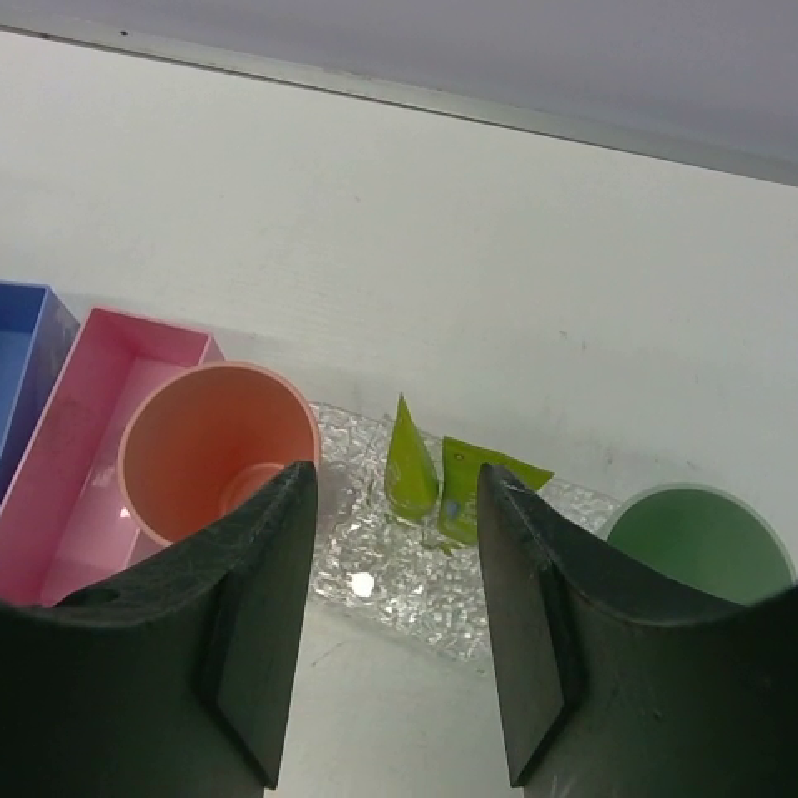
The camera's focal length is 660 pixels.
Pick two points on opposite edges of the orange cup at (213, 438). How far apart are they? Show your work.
Real size ≈ 8.5 cm
Endpoints: (122, 489), (299, 392)
Size in pixels = √((299 - 122)² + (489 - 392)²) = 202 px
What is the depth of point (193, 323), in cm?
44.6
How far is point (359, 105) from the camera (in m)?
0.515
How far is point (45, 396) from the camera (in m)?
0.376
